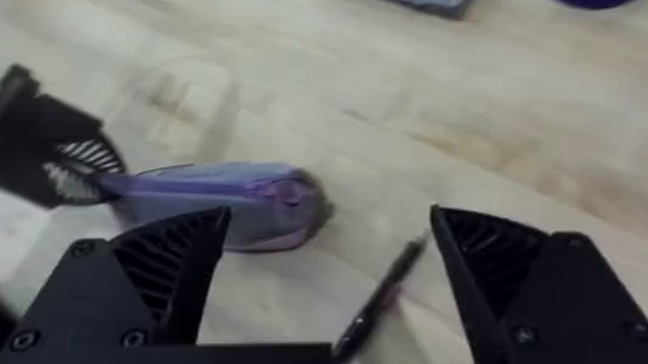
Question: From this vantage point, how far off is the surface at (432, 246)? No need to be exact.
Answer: Maybe 15 inches.

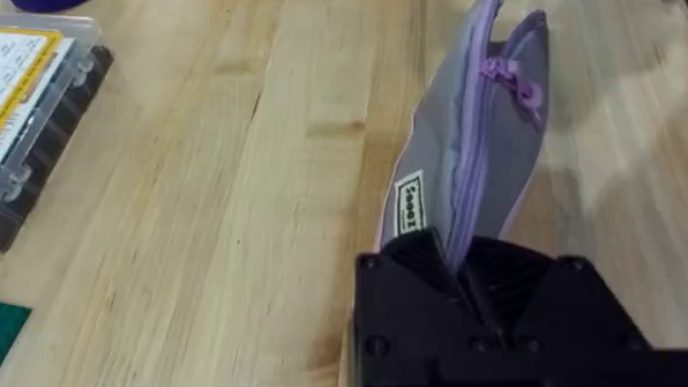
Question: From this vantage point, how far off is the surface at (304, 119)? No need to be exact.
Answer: Maybe 13 inches.

